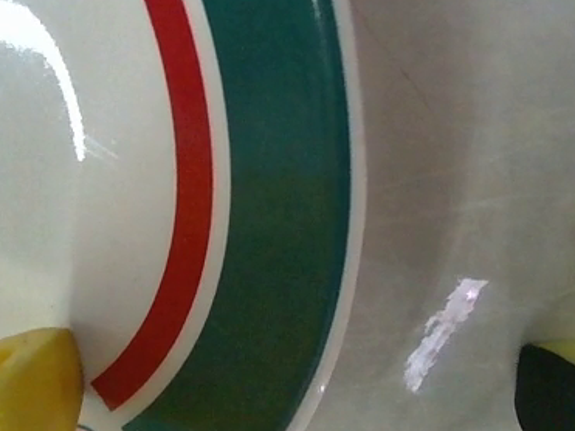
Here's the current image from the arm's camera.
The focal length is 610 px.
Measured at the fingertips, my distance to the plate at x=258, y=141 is 41 millimetres.
